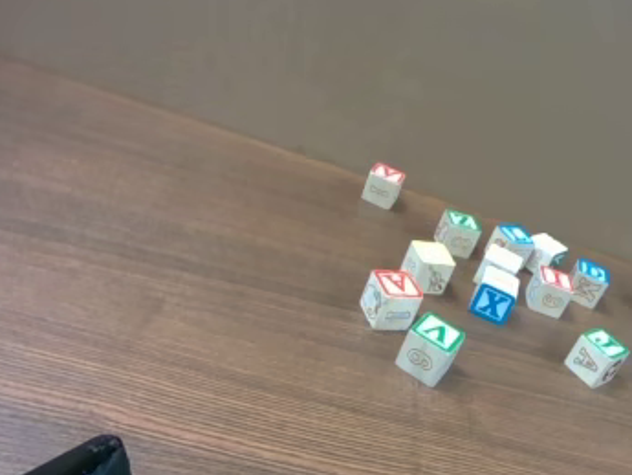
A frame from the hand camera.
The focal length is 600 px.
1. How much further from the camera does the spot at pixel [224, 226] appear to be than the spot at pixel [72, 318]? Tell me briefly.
About 0.122 meters further away.
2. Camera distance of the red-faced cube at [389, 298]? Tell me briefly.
Approximately 0.398 meters.
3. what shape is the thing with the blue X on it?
It's a cube.
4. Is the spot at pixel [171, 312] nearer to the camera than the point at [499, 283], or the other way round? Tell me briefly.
The spot at pixel [171, 312] is closer.
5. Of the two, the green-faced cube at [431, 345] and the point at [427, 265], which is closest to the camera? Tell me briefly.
I'd say the green-faced cube.
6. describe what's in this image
A group of white blocks with colored letters and markings sits on the right side of a brown wood-grain surface, with a plain grey area behind and a dark gripper tip at the lower left.
